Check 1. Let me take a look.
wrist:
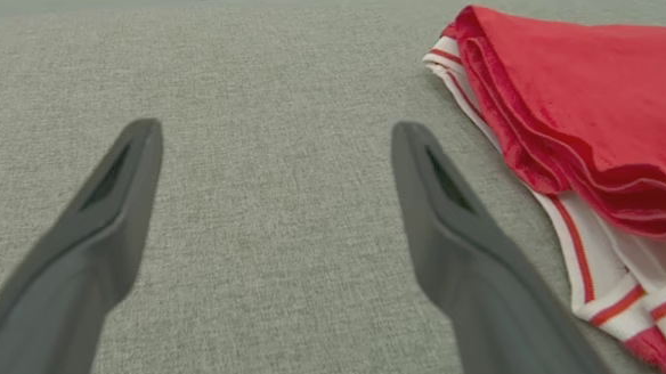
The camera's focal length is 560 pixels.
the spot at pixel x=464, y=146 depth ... 27.4 cm
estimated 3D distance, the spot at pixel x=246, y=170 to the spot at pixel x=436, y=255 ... 16.9 cm
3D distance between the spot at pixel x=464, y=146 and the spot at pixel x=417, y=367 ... 11.6 cm
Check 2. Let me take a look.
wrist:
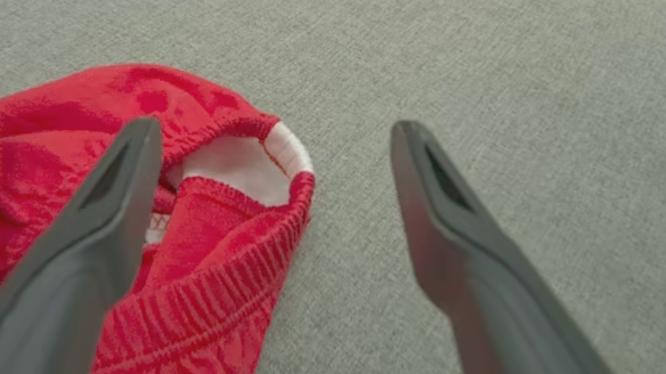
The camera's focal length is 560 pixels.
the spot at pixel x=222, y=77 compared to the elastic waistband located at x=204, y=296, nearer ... the elastic waistband located at x=204, y=296
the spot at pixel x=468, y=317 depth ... 8.5 cm
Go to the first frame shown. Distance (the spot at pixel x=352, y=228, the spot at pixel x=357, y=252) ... 1.2 cm
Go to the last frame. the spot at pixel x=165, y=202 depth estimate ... 16.0 cm
